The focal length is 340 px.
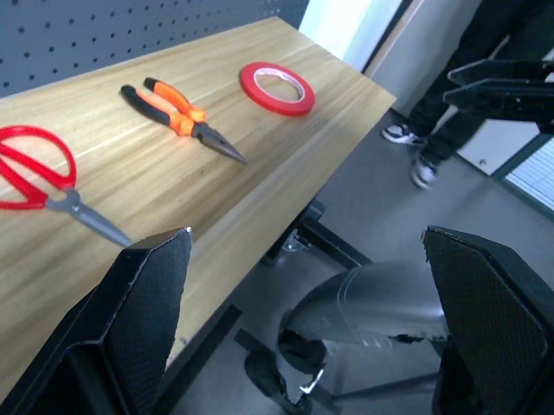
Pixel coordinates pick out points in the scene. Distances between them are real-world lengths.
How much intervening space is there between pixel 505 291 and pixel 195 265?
0.258 m

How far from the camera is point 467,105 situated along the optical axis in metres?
0.258

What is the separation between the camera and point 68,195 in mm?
286

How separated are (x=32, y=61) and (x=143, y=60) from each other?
139 millimetres

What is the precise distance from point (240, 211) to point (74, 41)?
25.3 cm

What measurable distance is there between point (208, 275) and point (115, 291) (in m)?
0.233

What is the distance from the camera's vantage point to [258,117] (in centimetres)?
45.7

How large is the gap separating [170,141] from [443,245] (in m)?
0.334

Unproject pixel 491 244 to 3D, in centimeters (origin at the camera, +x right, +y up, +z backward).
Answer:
(5.2, -0.8, -8.0)

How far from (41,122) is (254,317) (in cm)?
74.2

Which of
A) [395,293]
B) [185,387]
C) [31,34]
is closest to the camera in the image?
[31,34]

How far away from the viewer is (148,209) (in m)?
0.313

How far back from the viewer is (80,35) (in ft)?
1.163

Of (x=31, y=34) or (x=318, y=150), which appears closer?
(x=31, y=34)

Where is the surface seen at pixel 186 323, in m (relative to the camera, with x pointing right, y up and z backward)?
(-0.068, -0.088, -0.263)

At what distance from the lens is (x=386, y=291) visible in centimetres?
39.7

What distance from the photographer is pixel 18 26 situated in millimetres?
301

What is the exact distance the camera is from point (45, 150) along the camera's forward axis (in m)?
0.312

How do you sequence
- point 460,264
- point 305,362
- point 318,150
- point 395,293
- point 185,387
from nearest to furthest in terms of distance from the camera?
point 460,264, point 395,293, point 318,150, point 305,362, point 185,387

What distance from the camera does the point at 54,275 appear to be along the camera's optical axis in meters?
0.251

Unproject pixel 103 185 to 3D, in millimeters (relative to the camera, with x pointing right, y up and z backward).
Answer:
(-157, 23, -311)

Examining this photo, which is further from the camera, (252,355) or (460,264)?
(252,355)

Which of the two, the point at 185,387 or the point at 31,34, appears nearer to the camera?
the point at 31,34
